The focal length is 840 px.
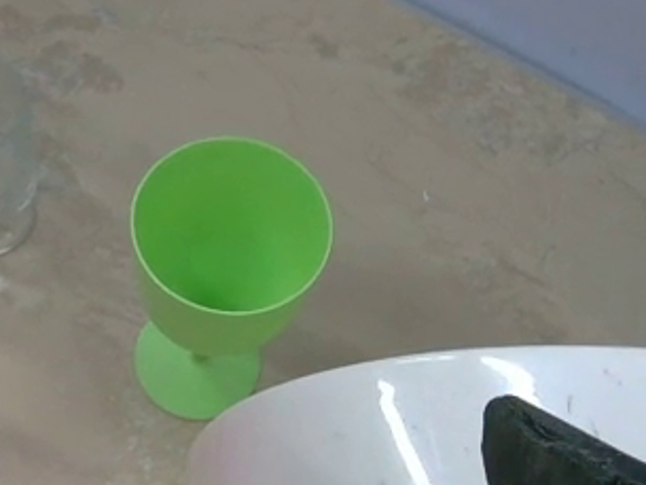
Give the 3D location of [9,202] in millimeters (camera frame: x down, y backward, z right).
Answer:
(-22, -437, -169)

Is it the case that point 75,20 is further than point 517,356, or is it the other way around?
point 75,20

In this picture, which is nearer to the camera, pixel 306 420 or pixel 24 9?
pixel 306 420

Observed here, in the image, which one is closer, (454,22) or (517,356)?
(517,356)

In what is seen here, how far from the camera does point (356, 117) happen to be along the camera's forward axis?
23.39 inches

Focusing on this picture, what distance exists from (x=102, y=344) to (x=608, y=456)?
15.73 inches

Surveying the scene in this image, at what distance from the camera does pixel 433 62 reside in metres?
0.634

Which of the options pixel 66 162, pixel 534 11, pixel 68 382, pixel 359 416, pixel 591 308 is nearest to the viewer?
pixel 359 416

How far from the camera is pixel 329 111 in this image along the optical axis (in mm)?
592

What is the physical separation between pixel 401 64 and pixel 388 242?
0.149 m

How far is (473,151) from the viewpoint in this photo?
1.980 ft

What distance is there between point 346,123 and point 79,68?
0.186 meters

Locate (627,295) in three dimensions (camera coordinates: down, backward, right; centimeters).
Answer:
(3.7, -57.5, 20.2)

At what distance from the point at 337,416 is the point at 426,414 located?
0.087ft

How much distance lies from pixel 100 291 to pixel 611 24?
0.407 metres

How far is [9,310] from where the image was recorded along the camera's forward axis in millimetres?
472

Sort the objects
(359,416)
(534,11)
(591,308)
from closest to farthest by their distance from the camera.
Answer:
(359,416) < (591,308) < (534,11)

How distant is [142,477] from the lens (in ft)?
1.459

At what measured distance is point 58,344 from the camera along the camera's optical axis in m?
0.469

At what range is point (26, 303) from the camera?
0.476m

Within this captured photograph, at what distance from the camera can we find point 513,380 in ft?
0.801

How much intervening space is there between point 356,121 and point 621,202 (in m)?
0.195

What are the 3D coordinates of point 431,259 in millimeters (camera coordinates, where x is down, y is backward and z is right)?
(12, -554, 69)
